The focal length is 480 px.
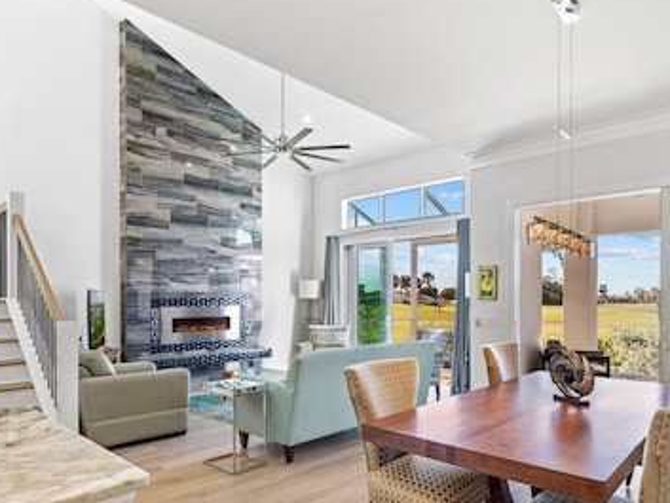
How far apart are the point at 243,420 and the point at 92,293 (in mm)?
3564

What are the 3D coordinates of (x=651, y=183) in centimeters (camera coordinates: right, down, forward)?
(282, -60, 397)

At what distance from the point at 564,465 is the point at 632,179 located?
3513 millimetres

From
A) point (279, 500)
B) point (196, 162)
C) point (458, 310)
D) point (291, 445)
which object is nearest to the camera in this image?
point (279, 500)

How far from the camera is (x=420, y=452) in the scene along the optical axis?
1849 mm

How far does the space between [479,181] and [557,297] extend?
2.42m

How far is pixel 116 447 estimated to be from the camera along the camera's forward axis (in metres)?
4.32

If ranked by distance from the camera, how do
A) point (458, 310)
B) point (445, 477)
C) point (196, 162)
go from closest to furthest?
point (445, 477)
point (458, 310)
point (196, 162)

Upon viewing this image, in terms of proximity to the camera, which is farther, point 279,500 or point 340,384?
point 340,384

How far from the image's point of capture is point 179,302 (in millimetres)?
7744

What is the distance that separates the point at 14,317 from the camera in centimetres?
481

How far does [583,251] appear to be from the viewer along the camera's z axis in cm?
385

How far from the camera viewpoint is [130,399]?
437 cm

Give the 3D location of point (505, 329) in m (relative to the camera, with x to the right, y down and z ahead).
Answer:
(1.88, 0.86, 4.95)

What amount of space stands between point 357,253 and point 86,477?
768cm

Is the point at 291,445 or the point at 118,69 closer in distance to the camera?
the point at 291,445

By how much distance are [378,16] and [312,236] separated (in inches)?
262

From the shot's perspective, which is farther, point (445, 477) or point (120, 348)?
point (120, 348)

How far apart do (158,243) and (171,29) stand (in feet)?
9.75

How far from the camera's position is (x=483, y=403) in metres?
2.44

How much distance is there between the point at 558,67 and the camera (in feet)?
11.1

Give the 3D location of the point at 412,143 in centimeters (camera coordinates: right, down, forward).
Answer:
(124, -160, 738)

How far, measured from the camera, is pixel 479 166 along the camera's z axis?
212 inches
